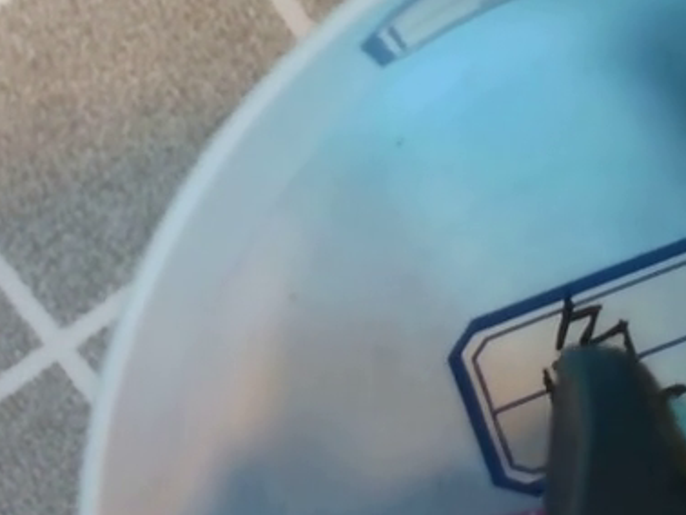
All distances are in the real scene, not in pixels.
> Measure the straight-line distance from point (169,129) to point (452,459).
Roughly 5.5 cm
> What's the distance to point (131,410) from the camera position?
Roughly 9.7 cm
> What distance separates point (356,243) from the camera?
Roughly 13.7 cm
